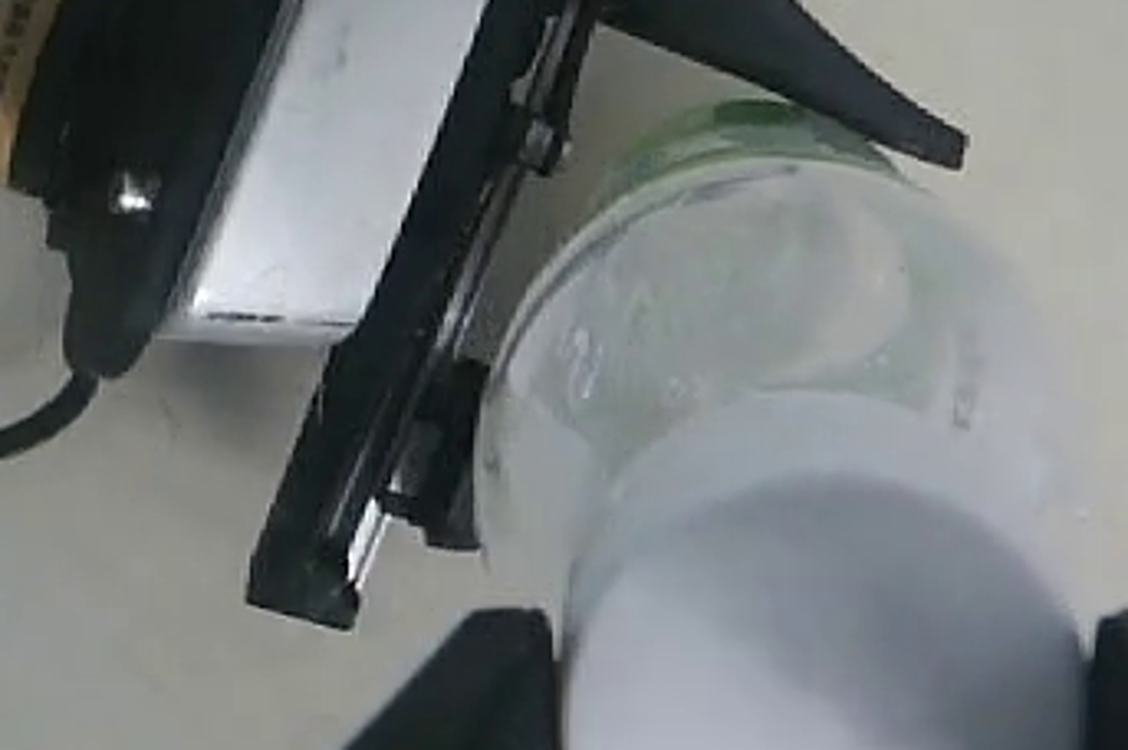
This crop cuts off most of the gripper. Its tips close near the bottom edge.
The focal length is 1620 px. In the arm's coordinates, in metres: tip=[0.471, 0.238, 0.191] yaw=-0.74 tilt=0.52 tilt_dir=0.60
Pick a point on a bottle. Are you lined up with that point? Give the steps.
Bottle: at (771, 462)
Spot straight below the gripper: (652, 597)
Gap right in the picture: about -0.006 m, ignoring height (the point only appears right of the landing spot because of the viewpoint)
Gap up in the picture: about 0.020 m
Picture right, in the arm's axes = (cos(yaw), sin(yaw)) = (cos(-0.74), sin(-0.74)) = (0.738, -0.674)
Picture up, in the arm's axes = (-sin(yaw), cos(yaw)) = (0.674, 0.738)
Move = gap right * picture right + gap up * picture up = -0.006 * (0.738, -0.674) + 0.020 * (0.674, 0.738) = (0.009, 0.019) m
Goal = tip + move = (0.471, 0.238) + (0.009, 0.019) = (0.480, 0.257) m
Distance to move = sqrt(0.009^2 + 0.019^2) = 0.021 m
Lined up (within 0.02 m)? 0.021 >= 0.02, so no
